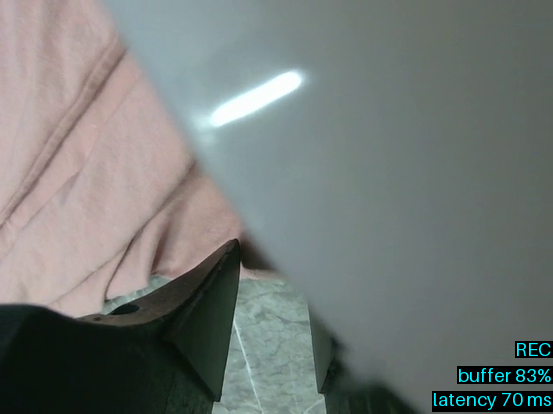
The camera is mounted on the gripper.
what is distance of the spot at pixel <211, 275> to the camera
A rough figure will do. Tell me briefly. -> The camera is 0.10 meters from the spot at pixel <211, 275>.
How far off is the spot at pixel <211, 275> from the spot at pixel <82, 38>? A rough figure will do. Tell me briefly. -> roughly 0.12 meters
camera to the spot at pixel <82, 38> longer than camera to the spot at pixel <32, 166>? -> Nope
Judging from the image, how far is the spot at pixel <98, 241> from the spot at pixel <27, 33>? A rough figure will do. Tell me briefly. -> Straight line: 0.11 meters.
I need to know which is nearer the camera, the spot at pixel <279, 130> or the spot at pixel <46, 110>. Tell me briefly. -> It's the spot at pixel <279, 130>.
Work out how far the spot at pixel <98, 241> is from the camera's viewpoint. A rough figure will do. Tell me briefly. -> 0.19 meters.
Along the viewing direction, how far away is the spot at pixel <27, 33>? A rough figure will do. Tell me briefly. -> Close to 0.17 meters.
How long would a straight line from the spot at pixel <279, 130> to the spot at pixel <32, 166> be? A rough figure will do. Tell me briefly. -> approx 0.18 meters
